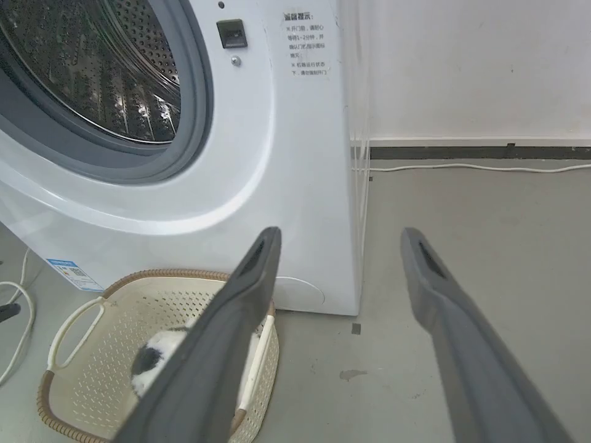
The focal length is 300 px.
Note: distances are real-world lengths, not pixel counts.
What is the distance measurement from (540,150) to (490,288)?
481 millimetres

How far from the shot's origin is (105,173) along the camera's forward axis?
1.433 ft

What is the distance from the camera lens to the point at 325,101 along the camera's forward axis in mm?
267

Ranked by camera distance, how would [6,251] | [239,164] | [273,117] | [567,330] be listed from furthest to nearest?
[6,251]
[567,330]
[239,164]
[273,117]

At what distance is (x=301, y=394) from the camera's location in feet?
1.632

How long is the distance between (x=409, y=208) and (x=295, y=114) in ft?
1.791

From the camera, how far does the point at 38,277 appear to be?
2.642 feet

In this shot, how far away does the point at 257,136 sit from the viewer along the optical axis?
0.331 metres

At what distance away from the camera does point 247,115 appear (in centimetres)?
31.8

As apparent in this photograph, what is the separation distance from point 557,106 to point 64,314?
4.166ft

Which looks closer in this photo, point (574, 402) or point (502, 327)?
point (574, 402)

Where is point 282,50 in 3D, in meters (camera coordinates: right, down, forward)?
(-0.010, -0.140, 0.246)

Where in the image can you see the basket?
[93, 307]

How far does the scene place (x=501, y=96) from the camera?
692mm

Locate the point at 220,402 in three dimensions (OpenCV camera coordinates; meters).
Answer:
(-0.015, 0.037, 0.064)

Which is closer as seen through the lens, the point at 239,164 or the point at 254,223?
the point at 239,164

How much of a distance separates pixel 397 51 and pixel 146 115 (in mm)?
571

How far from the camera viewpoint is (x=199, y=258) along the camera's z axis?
505 millimetres
